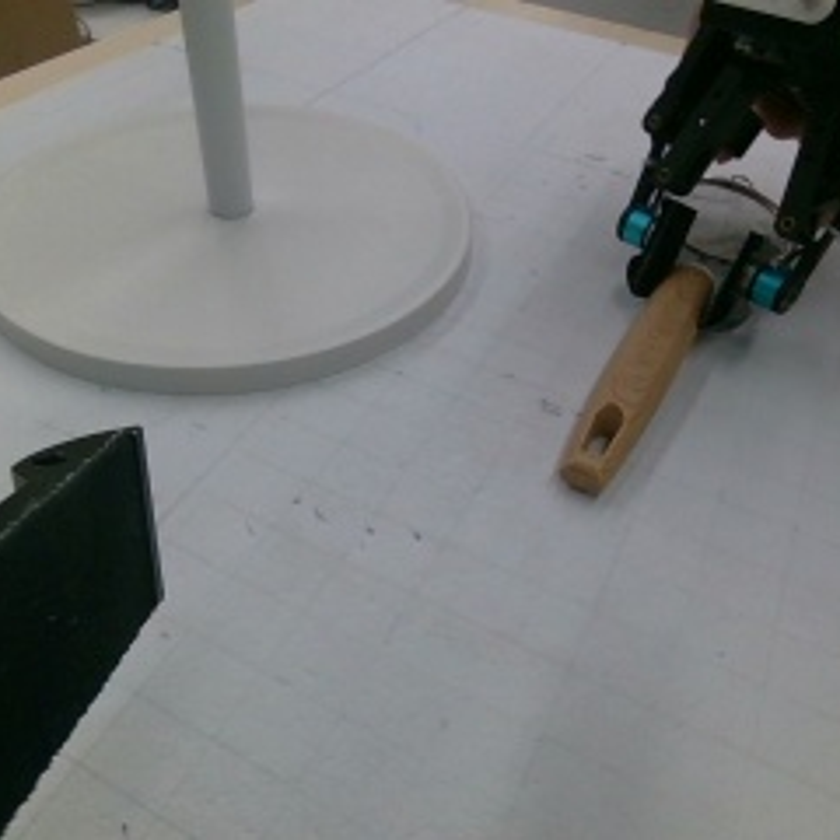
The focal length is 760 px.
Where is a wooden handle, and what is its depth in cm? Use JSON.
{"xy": [631, 386], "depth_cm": 26.1}
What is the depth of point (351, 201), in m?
0.35
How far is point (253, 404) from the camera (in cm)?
26.7
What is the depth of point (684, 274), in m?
0.31
